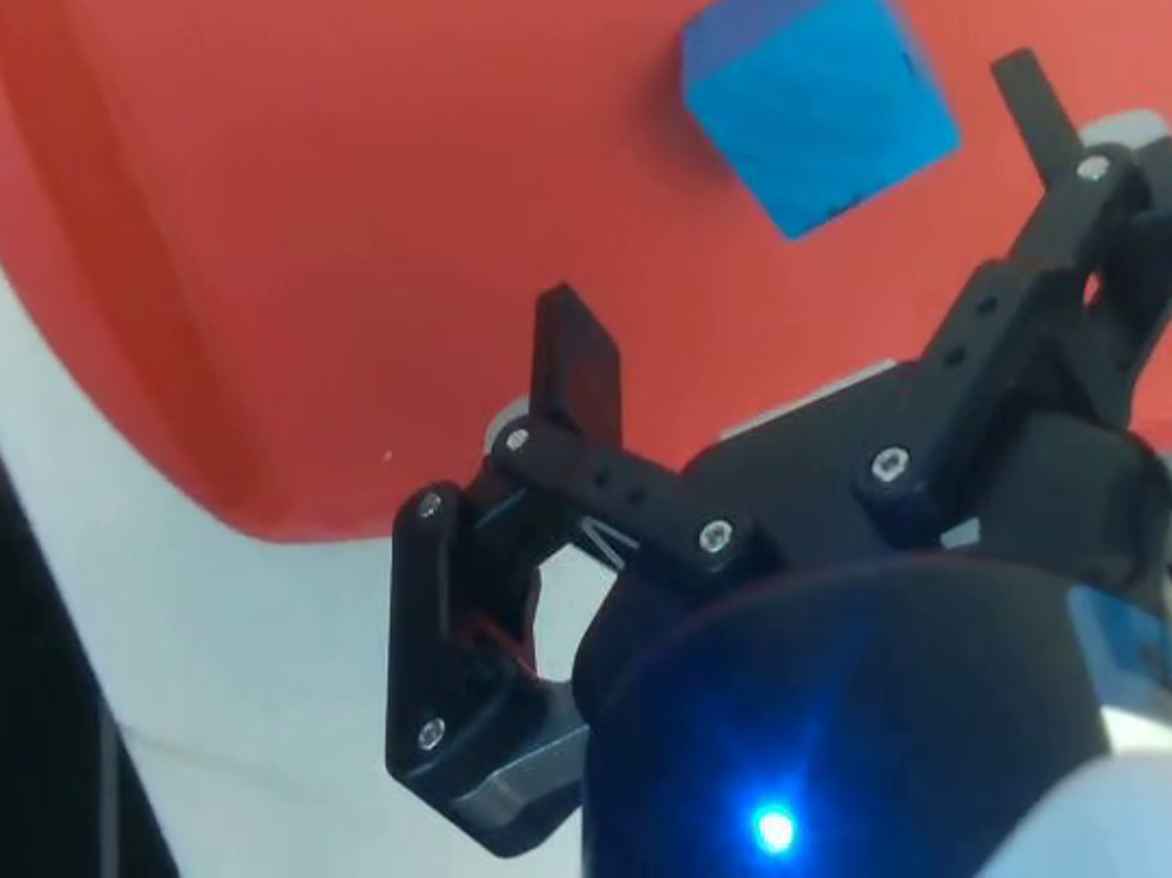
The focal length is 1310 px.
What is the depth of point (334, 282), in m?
0.402
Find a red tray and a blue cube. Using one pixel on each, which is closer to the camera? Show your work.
Red tray: pixel (300, 141), depth ≈ 37.4 cm
Blue cube: pixel (817, 79), depth ≈ 30.4 cm
Compare the depths: 30.4 < 37.4
Answer: blue cube
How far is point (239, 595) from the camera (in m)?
0.486
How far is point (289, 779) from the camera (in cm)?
54.7
